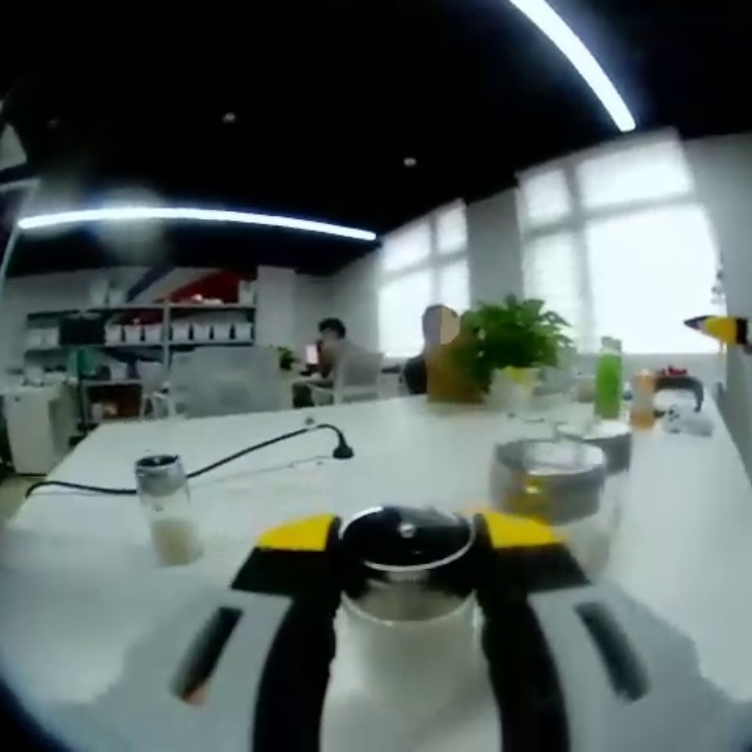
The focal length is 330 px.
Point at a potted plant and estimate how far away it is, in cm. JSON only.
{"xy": [514, 337], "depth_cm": 94.2}
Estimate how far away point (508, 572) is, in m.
0.074
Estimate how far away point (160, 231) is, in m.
3.327
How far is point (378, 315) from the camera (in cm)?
450.0
